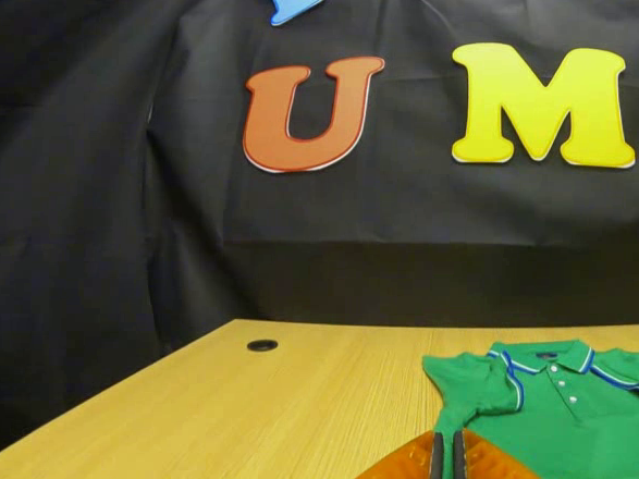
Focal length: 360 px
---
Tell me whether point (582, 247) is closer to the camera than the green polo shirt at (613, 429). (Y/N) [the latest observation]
N
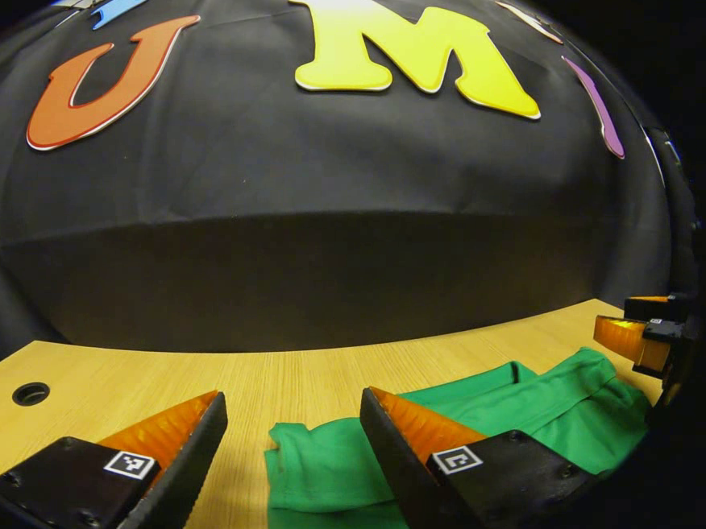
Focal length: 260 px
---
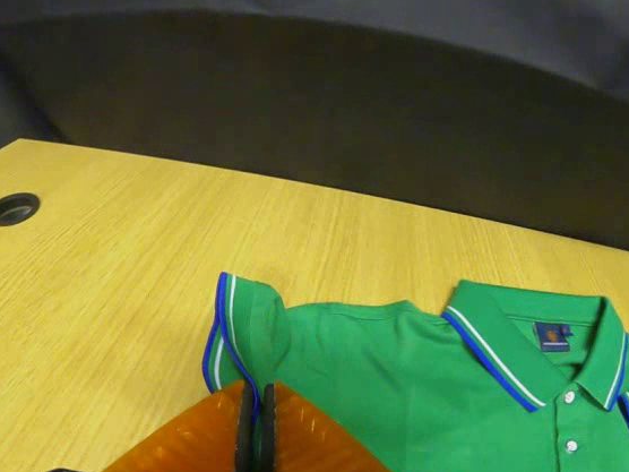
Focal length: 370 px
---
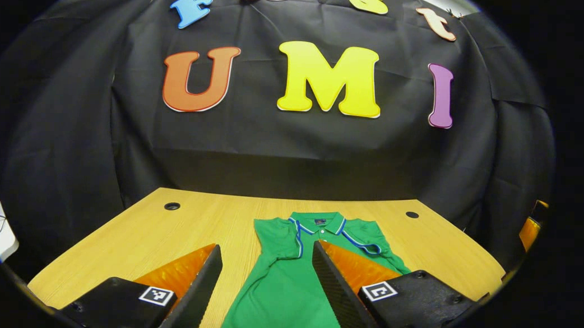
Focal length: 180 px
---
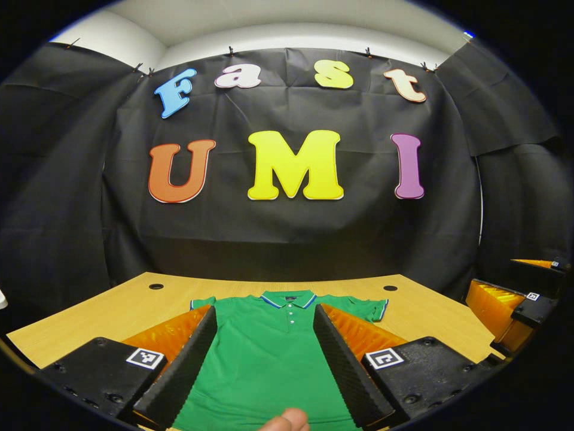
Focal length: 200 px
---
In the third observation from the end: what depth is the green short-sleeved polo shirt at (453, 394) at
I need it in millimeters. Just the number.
174
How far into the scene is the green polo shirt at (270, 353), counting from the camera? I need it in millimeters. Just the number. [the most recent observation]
284
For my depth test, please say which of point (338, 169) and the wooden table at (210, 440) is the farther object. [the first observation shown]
point (338, 169)
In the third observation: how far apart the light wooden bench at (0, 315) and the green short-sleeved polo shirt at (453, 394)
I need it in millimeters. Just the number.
286
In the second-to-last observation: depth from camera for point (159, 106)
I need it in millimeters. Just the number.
492
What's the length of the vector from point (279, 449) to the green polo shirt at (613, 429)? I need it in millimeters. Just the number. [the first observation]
334
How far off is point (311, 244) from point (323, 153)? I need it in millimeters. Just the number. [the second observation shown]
104
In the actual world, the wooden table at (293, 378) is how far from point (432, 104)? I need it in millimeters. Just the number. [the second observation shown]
398
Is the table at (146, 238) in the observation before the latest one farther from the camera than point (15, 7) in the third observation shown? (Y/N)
Y
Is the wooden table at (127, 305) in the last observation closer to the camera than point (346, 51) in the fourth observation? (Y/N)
Y
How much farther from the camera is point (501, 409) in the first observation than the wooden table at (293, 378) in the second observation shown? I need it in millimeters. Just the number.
56
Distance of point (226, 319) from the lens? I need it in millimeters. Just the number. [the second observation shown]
240
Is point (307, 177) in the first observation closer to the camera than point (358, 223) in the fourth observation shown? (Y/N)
N
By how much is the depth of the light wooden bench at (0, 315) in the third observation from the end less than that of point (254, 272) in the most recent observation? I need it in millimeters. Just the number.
505
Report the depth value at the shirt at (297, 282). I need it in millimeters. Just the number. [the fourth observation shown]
260
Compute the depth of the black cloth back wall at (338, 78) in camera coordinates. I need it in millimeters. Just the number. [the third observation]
261
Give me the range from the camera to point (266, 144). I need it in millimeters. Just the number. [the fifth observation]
664
